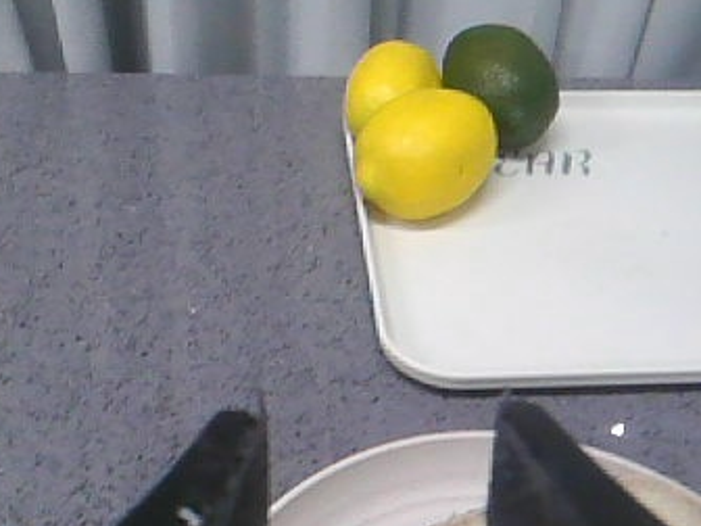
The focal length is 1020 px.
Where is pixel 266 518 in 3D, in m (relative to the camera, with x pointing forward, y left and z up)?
(0.110, 0.009, -0.027)

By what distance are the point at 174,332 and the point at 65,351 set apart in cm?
4.7

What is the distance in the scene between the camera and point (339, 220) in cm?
54.2

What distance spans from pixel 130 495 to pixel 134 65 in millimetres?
409

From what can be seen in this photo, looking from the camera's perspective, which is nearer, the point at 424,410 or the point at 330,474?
the point at 330,474

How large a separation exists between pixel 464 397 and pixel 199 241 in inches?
6.62

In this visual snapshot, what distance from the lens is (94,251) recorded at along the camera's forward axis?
513mm

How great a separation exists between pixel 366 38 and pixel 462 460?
1.266 feet

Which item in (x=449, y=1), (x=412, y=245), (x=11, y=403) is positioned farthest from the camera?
(x=449, y=1)

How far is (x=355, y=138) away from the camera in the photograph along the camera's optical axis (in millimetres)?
573

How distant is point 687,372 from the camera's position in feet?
1.415

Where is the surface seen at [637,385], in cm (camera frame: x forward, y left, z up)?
(44.3, -12.4, -5.3)

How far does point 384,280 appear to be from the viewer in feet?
1.619

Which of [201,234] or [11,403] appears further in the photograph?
[201,234]

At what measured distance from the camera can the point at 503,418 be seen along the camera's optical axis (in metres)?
0.110

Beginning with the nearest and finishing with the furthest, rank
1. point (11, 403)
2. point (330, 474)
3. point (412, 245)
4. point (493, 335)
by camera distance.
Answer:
point (330, 474)
point (11, 403)
point (493, 335)
point (412, 245)

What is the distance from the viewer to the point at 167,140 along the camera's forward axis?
1.997ft

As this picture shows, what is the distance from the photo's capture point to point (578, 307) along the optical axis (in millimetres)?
482

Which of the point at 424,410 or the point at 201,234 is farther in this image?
the point at 201,234

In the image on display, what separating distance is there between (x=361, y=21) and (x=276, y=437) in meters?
0.355

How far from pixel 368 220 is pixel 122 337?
0.139 metres

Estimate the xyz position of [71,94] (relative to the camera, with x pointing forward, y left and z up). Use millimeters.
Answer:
(651, 177, 107)

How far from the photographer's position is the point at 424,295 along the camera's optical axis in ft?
1.593
